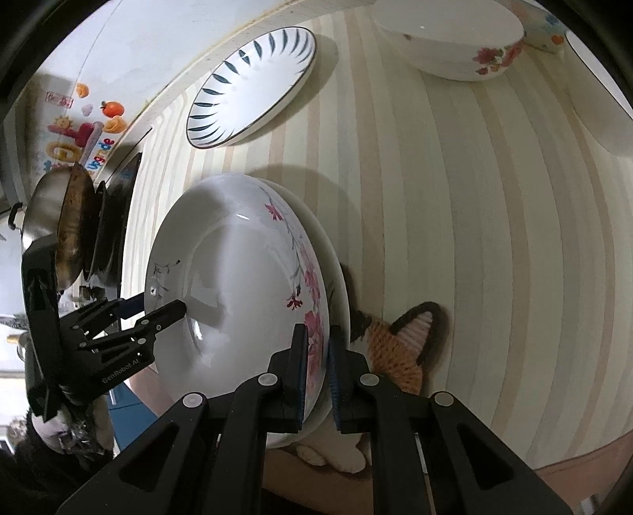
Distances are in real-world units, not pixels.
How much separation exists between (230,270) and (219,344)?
0.059m

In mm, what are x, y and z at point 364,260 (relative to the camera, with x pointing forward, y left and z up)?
(141, -28, 4)

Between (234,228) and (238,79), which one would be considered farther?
(238,79)

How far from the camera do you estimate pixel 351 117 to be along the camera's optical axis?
154mm

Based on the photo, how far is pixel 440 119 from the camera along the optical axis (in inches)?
4.87

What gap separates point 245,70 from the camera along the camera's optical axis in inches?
8.65

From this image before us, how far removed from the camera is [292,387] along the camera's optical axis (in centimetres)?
7.0

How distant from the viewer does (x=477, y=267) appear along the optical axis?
0.360 ft

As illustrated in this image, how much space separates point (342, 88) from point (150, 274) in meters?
0.232

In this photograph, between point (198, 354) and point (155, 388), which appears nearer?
point (198, 354)

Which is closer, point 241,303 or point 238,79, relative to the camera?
point 241,303

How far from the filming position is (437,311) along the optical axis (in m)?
0.119

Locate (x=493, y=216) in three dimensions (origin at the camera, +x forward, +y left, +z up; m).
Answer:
(0.107, -0.098, 0.029)

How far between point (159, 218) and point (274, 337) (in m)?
0.245

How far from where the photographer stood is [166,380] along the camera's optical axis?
0.544 ft

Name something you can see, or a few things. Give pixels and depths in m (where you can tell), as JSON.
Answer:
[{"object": "metal wok", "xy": [59, 222]}, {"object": "crocheted orange fox toy", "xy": [400, 348], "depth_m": 0.127}]

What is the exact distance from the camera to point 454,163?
11.9 cm

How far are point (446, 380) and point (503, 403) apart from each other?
0.043 meters
